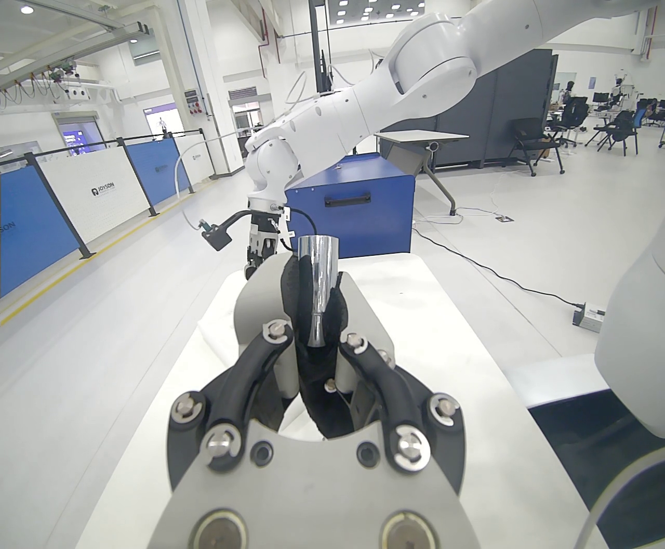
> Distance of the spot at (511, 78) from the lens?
310.0 centimeters.
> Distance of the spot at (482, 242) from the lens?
202.6 centimeters.
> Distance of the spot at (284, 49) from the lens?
572.0 centimeters.
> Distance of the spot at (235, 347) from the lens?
47.6 centimeters.
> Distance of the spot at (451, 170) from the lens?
405.5 centimeters.
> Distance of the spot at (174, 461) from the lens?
6.0 centimeters.
